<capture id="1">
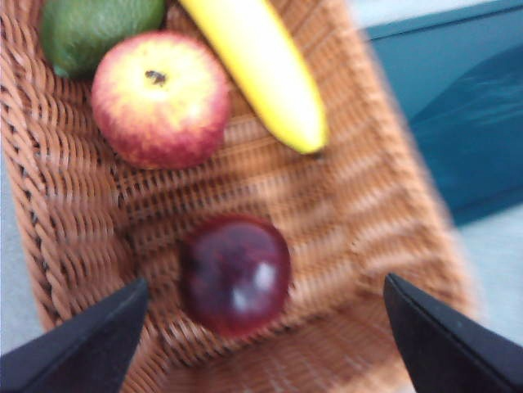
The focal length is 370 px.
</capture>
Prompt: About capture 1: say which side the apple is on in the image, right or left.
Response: left

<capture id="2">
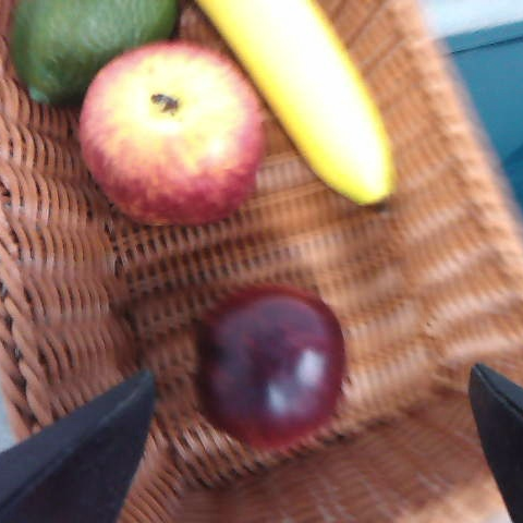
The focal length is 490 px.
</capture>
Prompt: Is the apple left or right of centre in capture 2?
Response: left

